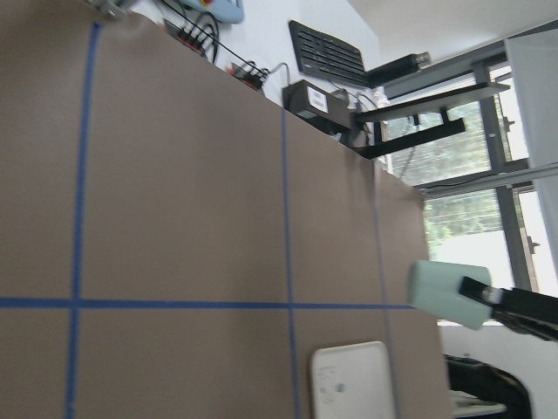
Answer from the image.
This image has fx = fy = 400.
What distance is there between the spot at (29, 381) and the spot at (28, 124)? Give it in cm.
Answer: It's about 26.4 centimeters.
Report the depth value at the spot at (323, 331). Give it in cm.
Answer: The camera is 72.0 centimeters from the spot at (323, 331).
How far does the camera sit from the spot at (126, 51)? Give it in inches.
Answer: Around 21.4 inches.
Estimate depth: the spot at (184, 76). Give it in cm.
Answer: I'd estimate 61.0 centimeters.
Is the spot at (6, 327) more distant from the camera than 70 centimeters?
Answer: no
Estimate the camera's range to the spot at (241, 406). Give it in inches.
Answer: Its depth is about 22.0 inches.
